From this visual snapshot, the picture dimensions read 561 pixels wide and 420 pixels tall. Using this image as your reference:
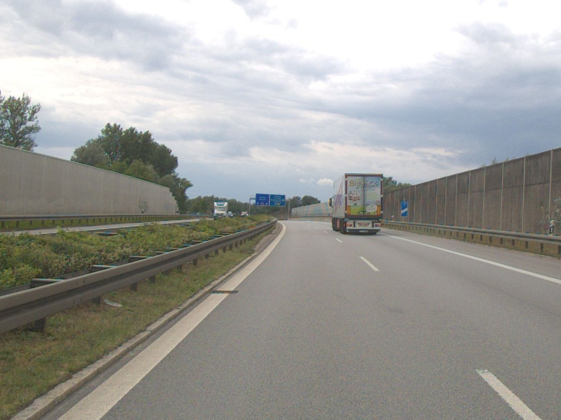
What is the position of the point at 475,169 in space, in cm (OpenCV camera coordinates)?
(1257, -249, 4648)

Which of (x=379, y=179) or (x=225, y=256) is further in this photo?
(x=379, y=179)

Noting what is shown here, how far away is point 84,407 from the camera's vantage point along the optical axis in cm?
590

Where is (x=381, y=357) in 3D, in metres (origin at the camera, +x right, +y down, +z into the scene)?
(1.07, 1.49, 7.70)

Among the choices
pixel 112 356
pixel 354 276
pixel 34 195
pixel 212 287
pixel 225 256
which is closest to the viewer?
pixel 112 356

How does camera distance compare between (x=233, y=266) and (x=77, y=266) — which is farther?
(x=233, y=266)

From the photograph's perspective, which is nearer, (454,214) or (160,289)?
(160,289)

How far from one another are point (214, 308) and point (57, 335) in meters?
3.91

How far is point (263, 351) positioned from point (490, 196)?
121ft

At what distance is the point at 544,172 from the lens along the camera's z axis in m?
33.0

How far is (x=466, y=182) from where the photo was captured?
49.0m

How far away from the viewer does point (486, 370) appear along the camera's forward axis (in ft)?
22.9

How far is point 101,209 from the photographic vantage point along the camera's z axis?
65678mm

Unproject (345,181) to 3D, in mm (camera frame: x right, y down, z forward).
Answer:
(4301, -1841, 48612)

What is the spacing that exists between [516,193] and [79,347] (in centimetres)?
3316

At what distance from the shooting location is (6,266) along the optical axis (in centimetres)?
772

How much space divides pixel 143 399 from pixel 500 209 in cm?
3671

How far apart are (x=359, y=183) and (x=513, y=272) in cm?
3002

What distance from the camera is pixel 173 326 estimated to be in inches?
390

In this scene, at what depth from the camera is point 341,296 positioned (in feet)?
43.5

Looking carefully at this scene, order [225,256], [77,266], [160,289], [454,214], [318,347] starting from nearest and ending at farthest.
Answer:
[318,347], [77,266], [160,289], [225,256], [454,214]

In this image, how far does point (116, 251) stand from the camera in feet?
39.1

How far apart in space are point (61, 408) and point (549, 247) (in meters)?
26.4
